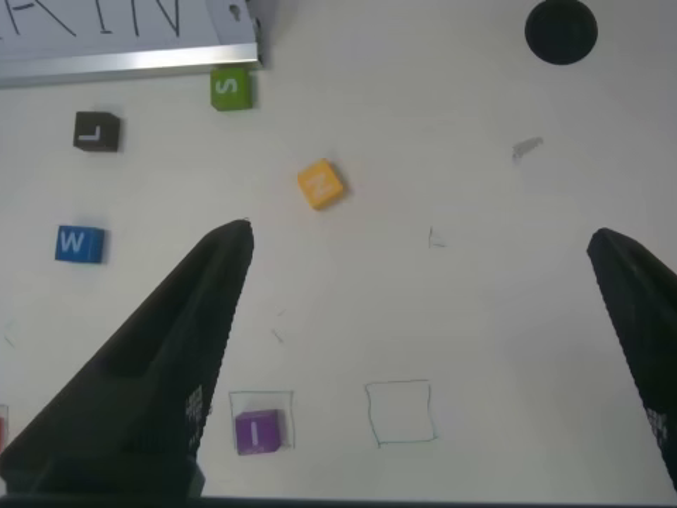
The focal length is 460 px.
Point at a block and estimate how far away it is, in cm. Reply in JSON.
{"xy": [320, 182], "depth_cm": 36.1}
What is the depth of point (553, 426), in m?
0.35
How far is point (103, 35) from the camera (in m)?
0.37
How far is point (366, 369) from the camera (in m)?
0.36
